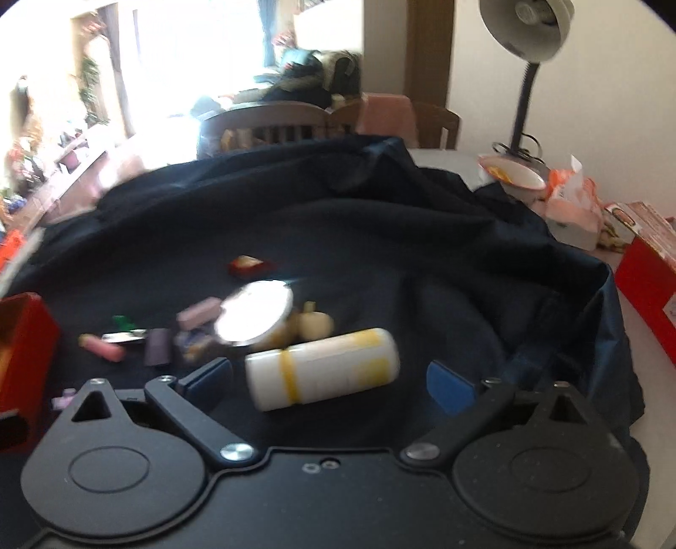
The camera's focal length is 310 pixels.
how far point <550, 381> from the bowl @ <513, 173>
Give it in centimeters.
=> 36.0 cm
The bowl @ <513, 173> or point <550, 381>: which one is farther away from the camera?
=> The bowl @ <513, 173>
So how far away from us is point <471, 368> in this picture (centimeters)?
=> 24.2 cm
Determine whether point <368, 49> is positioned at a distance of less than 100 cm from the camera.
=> No
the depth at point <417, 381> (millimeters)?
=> 241 mm
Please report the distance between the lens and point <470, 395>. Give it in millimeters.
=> 91 mm
